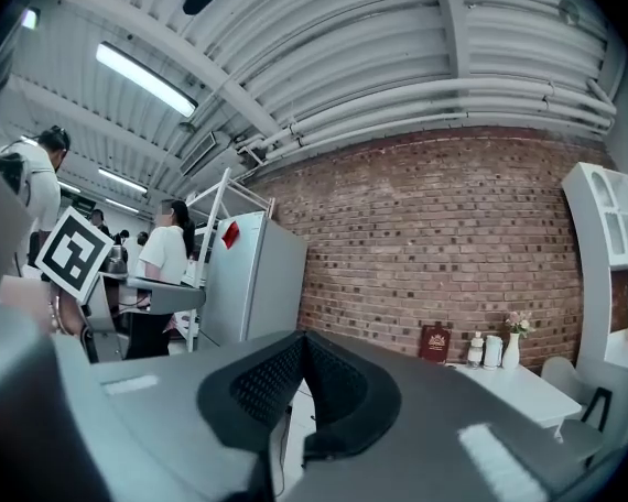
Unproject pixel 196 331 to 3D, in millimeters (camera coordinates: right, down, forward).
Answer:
(-870, 612, 1009)

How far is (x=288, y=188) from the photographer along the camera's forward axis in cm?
176.5

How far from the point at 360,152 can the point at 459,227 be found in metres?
1.06

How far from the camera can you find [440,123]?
1041 millimetres

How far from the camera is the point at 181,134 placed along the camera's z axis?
1.72 m

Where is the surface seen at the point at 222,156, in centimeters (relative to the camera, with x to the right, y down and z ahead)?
(-118.7, -123.1, 181.1)

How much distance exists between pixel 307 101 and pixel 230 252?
1.68 metres

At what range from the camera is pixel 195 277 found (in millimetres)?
1031

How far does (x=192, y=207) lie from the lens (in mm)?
1740

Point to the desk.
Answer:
(512, 390)

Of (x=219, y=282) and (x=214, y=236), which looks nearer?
(x=219, y=282)

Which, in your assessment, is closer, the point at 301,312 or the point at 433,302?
the point at 433,302

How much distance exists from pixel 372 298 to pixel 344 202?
805mm

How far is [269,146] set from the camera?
5.458 feet

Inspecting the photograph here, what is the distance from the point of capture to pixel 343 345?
8.8 cm

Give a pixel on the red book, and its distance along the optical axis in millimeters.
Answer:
(434, 344), 768 millimeters

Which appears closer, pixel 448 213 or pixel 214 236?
pixel 448 213

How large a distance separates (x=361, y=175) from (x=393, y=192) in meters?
0.33

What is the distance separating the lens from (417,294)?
93.7cm
